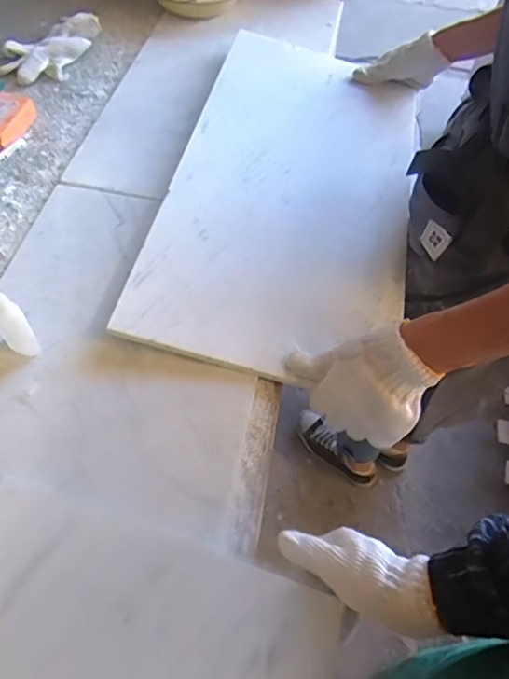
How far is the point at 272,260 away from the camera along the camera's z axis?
2.034ft

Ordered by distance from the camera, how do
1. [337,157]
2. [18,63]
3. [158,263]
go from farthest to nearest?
1. [18,63]
2. [337,157]
3. [158,263]

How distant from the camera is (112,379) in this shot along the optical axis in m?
0.529

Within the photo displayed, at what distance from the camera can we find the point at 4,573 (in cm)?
41.5

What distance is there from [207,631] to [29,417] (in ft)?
0.815

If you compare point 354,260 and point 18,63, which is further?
point 18,63

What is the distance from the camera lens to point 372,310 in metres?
0.603

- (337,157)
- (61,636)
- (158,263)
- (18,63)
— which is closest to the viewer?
(61,636)

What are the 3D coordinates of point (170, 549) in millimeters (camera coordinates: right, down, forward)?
(-69, 171, 436)

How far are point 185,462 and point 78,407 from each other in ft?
0.384

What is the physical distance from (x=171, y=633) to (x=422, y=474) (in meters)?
1.036

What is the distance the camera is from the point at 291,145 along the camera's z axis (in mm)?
720

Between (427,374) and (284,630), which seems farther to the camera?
(427,374)

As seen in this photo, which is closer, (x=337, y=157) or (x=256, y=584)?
(x=256, y=584)

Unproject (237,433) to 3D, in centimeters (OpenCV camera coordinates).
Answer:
(-1.7, 9.0, 51.4)

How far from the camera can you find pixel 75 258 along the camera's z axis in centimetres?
61.6

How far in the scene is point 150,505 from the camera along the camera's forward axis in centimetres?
45.6

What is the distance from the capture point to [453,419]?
78.9 centimetres

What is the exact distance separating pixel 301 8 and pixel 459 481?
1070 mm

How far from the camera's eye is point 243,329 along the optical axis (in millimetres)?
566

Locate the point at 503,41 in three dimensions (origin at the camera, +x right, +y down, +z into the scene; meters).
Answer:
(0.235, -0.281, 0.506)

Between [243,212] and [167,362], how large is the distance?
0.221 meters

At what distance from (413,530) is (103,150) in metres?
1.093
